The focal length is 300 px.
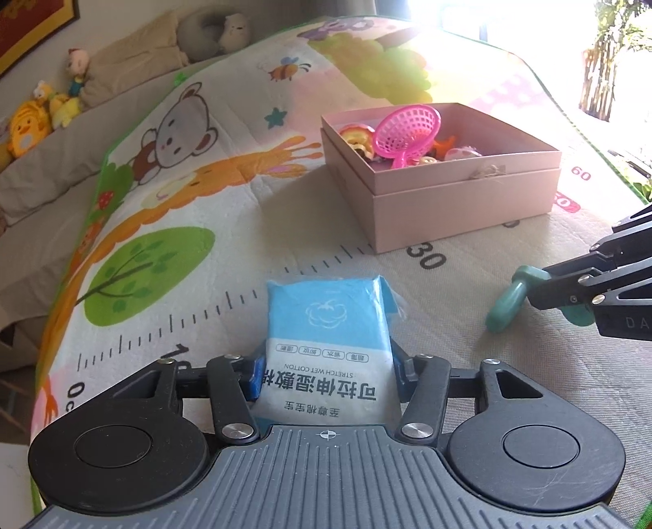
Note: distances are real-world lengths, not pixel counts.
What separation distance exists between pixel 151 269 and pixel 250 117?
0.401m

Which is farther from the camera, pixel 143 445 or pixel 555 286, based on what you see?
pixel 555 286

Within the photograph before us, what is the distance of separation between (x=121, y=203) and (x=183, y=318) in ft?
1.740

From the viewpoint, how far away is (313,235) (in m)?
0.269

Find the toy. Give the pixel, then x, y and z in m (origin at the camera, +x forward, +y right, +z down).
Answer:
[507,303], at (0.158, 0.108, 0.021)

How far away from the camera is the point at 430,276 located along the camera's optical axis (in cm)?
21.4

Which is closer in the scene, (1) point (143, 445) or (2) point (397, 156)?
(1) point (143, 445)

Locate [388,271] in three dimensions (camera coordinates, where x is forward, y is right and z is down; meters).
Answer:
(0.224, 0.046, 0.002)

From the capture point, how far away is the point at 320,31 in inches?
20.54

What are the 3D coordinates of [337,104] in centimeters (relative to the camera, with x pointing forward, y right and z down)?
(49.4, 1.9, -29.6)

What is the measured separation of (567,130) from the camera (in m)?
0.343

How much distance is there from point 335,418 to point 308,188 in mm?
280

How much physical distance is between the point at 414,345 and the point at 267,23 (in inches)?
55.19

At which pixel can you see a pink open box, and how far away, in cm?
[469,204], 22.2 cm

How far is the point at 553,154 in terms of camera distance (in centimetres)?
20.6

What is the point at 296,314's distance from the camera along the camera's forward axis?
0.423 feet

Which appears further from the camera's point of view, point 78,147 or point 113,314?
point 78,147

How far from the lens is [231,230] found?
0.972 feet

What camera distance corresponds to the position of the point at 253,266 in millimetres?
249
